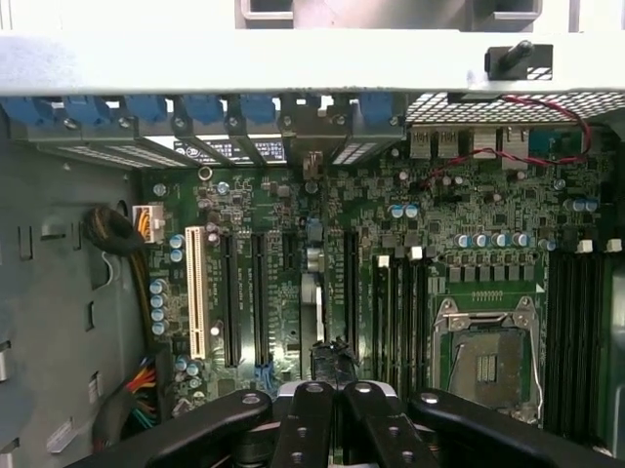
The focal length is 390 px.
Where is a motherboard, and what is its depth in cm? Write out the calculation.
Pixel: (413, 265)
Edge pixels: (150, 272), (555, 279)
Size in the image = √((555 - 150)² + (279 - 272)²) = 405 px
Actual size ≈ 27.8 cm
Distance = focal length × actual size / size in the image = 390 × 27.8 / 405 = 26.8 cm
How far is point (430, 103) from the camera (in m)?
0.180
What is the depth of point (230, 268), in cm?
25.5
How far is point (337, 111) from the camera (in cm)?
14.5
